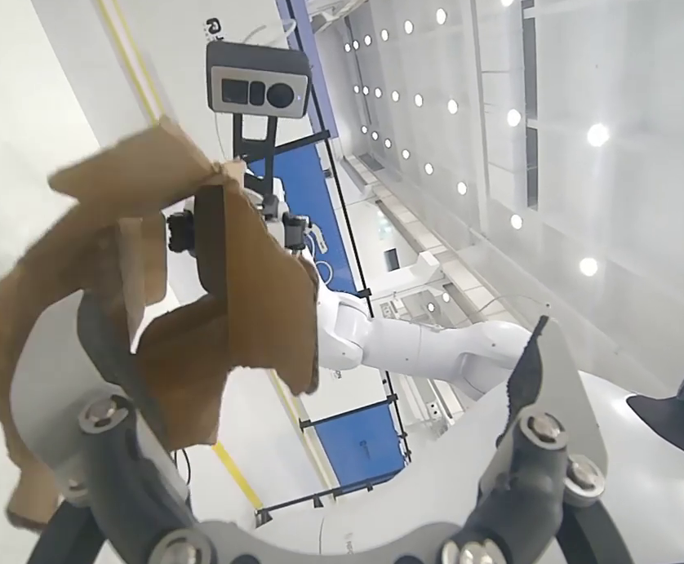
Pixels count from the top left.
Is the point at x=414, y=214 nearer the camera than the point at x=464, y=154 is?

nope

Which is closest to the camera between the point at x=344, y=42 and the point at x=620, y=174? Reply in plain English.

Checking the point at x=344, y=42 against the point at x=620, y=174, the one with less depth is the point at x=620, y=174.

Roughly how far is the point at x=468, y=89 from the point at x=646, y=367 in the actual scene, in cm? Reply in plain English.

Measured in 3D, the distance from the point at x=468, y=89 to the point at x=646, y=367 is 446 cm.

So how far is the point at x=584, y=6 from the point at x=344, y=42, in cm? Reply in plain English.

From the point at x=584, y=6 to the point at x=344, y=42 it is 448 cm.

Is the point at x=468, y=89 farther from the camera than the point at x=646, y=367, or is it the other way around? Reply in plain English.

From the camera's viewpoint, the farther of the point at x=468, y=89 and the point at x=646, y=367 is the point at x=468, y=89.

